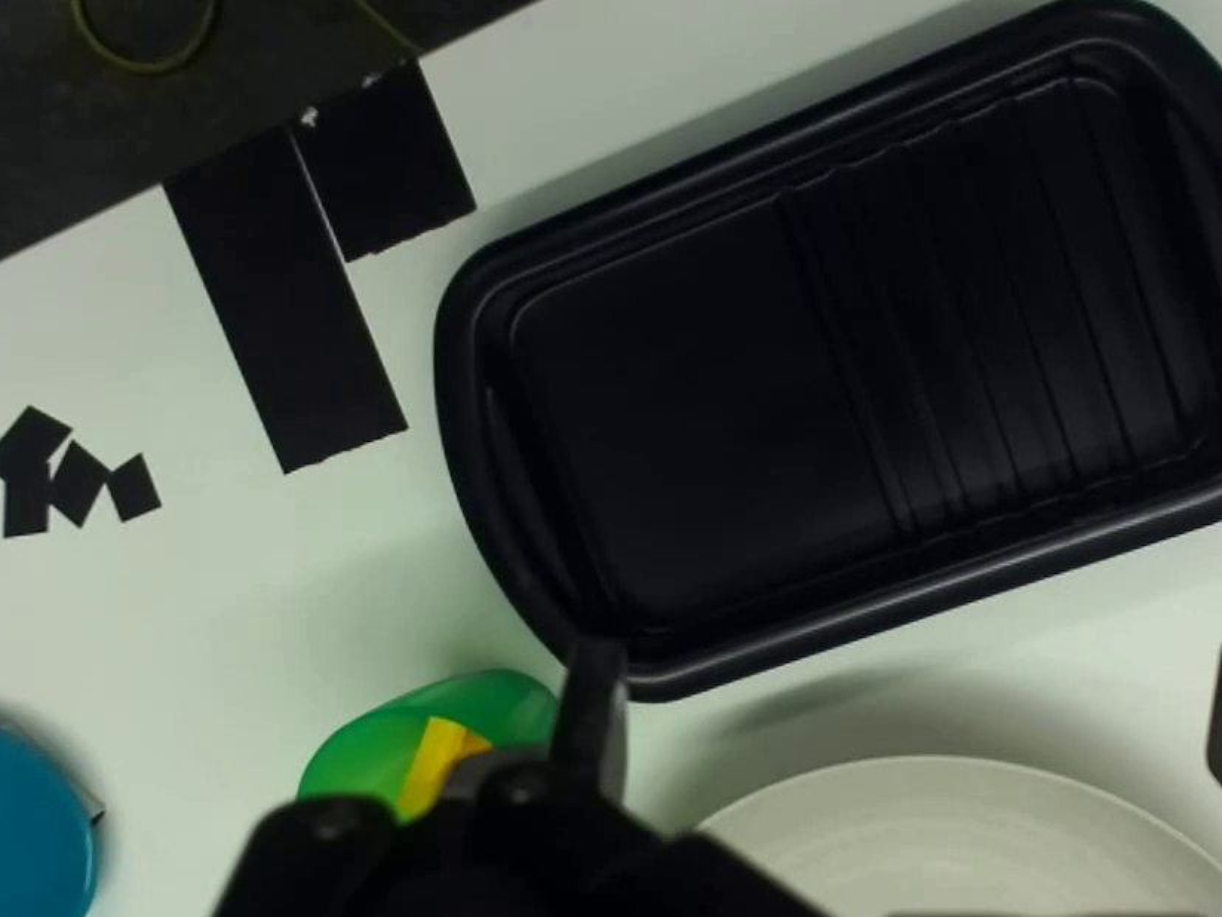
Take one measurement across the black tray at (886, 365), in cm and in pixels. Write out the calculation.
Physical size ≈ 15.2 cm
Opposite edges: (784, 120), (974, 597)
Apparent size = √((974 − 784)² + (597 − 120)²) = 513 px
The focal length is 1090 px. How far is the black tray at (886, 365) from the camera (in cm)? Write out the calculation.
Depth = focal length × physical size / apparent size = 1090 × 15.2 / 513 = 32.3 cm
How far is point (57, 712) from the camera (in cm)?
41.2
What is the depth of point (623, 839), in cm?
10.1
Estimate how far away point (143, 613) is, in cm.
39.9
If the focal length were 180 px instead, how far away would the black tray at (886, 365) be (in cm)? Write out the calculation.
Depth = focal length × physical size / apparent size = 180 × 15.2 / 513 = 5.3 cm
